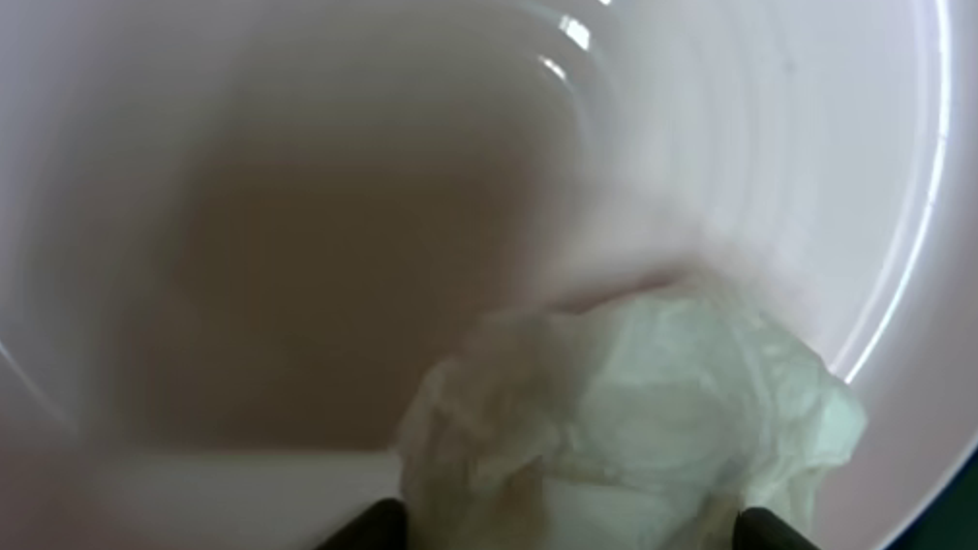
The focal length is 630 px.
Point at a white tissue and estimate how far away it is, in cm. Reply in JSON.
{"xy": [614, 423], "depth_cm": 8.5}
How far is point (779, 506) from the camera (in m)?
0.095
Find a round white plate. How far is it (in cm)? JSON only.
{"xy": [308, 155], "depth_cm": 9.6}
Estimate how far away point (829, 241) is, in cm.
11.1
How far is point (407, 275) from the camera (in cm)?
10.4
